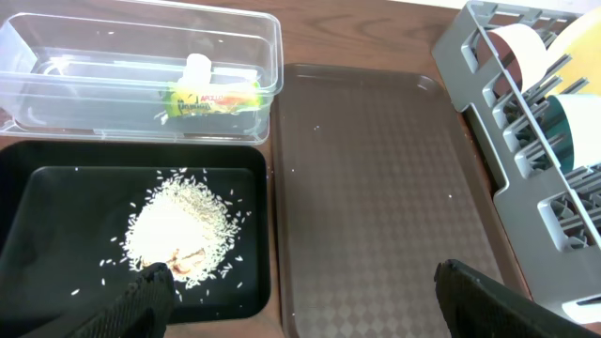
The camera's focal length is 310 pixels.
Q1. Horizontal alignment with the dishwasher rack at pixel [547, 201] requires moving which way, left or right?
A1. Compared with the jaws, the dishwasher rack at pixel [547, 201] is off to the right.

Q2. Tell me the distance from the camera to the dishwasher rack at pixel [547, 201].
A2. The camera sees the dishwasher rack at pixel [547, 201] at a depth of 37.1 centimetres.

